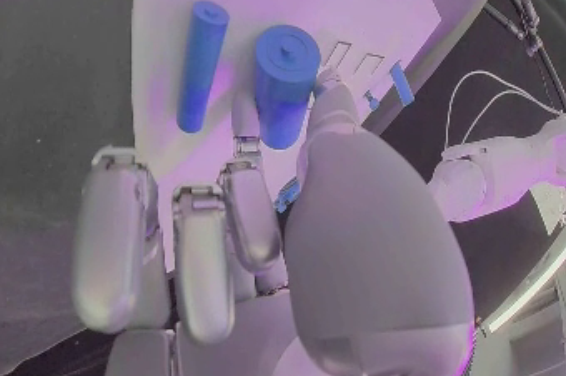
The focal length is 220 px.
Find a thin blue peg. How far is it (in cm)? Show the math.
Pixel: (200, 62)
Opposite edges: (191, 131), (212, 3)
Size in pixels = √((212 - 191)² + (131 - 3)²) = 130 px
Actual size ≈ 4.7 cm
Depth = focal length · actual size / size in pixels = 220 · 4.7 / 130 = 8.0 cm
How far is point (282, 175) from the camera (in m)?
0.31
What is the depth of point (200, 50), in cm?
7.3
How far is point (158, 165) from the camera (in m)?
0.12
